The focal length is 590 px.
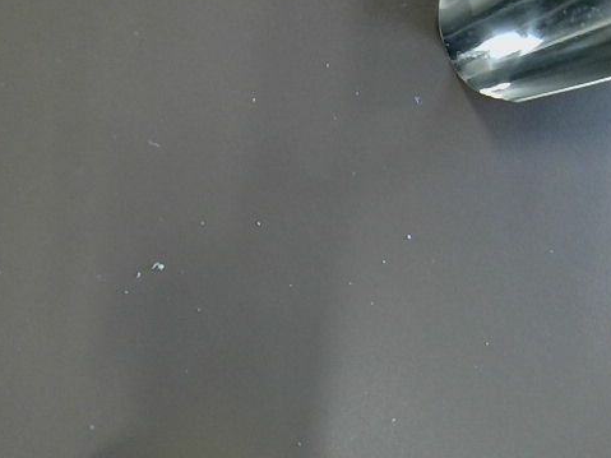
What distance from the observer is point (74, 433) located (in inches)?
11.64

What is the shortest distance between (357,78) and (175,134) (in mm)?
89

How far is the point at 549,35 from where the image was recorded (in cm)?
24.4

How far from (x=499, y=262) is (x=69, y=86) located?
0.218 m

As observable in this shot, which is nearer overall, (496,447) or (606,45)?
(606,45)

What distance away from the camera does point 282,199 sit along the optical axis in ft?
0.911

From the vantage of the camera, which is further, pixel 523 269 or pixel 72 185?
pixel 72 185

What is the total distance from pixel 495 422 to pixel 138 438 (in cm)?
17.1

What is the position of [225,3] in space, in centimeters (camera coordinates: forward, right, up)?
(27.6, -3.7, 10.5)

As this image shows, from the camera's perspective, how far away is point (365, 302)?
10.83 inches

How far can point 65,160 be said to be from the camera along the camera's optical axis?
28.9 centimetres

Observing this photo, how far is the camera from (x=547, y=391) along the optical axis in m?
0.267

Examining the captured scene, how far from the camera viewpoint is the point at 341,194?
274mm

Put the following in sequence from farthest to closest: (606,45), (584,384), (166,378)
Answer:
(166,378) > (584,384) > (606,45)

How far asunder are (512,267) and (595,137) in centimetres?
6.9

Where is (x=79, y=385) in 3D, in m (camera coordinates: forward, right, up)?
(0.294, -0.110, -0.076)

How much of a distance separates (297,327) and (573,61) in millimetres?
169

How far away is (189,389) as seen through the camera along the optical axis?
0.288 m

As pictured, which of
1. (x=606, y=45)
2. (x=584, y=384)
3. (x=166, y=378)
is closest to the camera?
(x=606, y=45)

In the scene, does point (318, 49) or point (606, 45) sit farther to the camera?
point (318, 49)

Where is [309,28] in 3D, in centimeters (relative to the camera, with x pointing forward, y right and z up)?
(27.2, 0.2, 9.2)

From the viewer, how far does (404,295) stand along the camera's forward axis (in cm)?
27.3

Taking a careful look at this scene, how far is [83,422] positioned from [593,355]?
24.5 cm
